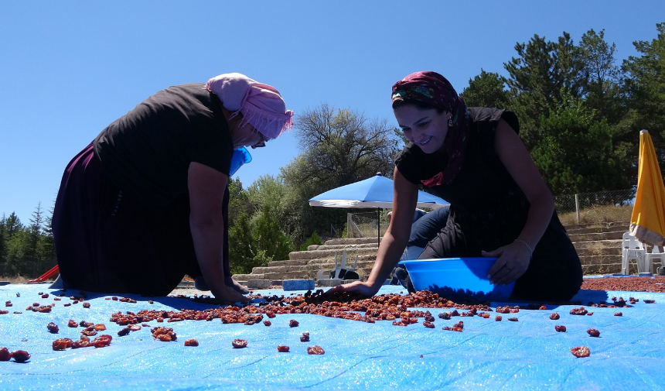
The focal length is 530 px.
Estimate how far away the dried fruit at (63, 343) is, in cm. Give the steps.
Endpoints: (52, 344), (72, 343)
Physical size ≈ 5.0 cm
Size in pixels = √((72 − 52)² + (344 − 343)²) = 20 px
Distance from the camera = focal length × physical size ÷ size in pixels = 530 × 5.0 ÷ 20 = 132.5 cm
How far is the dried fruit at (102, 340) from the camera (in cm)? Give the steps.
Endpoints: (92, 341), (111, 340)
Physical size ≈ 5.0 cm
Size in pixels = √((111 − 92)² + (341 − 340)²) = 19 px
Distance from the camera = focal length × physical size ÷ size in pixels = 530 × 5.0 ÷ 19 = 139.5 cm
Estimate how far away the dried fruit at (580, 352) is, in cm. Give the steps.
Endpoints: (571, 352), (590, 350)
Physical size ≈ 3.9 cm
Size in pixels = √((590 − 571)² + (352 − 350)²) = 19 px
Distance from the camera = focal length × physical size ÷ size in pixels = 530 × 3.9 ÷ 19 = 108.8 cm
